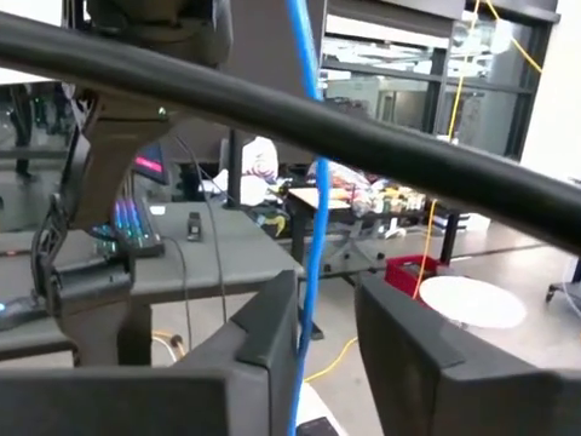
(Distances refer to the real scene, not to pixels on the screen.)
Between pixel x=33, y=93 and pixel x=88, y=139, the distance is 3.31 metres.
Looking through the camera, pixel x=88, y=139 is about 0.27 metres away.
distance from pixel x=427, y=276 to pixel x=262, y=274 is roughly 2.36 metres
Pixel x=427, y=276 lies at roughly 2.94 metres from the camera.
The distance from the camera to pixel x=42, y=112 is 2.98 metres.
Measured from the camera, pixel x=512, y=131 is 4.83 metres away.
The distance separating pixel x=42, y=112 and pixel x=512, y=131 is roughly 5.03 metres.
